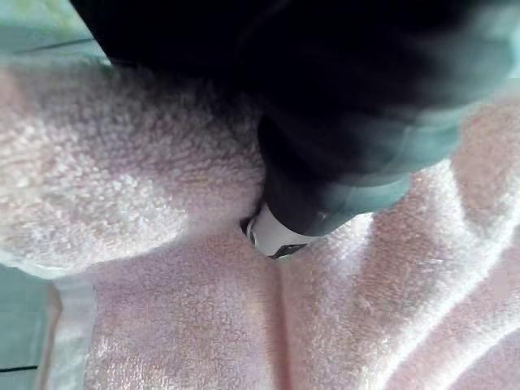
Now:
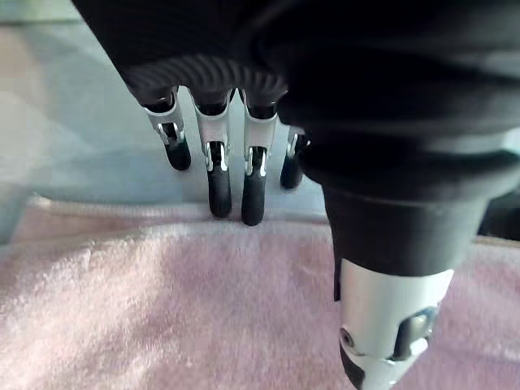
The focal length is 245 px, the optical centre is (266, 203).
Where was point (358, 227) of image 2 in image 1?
on the gripper
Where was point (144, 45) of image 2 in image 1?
on the gripper
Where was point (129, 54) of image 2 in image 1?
on the gripper
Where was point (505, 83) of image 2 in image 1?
moved
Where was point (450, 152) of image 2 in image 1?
moved
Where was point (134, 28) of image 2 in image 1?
on the gripper
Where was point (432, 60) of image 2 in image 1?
on the gripper
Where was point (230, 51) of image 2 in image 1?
on the gripper
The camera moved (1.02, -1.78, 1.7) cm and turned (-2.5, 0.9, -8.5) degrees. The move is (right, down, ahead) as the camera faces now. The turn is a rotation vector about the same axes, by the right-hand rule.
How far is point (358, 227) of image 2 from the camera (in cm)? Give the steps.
Match in image 1: it moves with the camera, so can't triangulate
Depth by eye ≈ 5.6 cm
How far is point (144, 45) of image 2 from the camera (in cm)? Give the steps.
Match in image 1: it moves with the camera, so can't triangulate
Depth by eye ≈ 6.6 cm
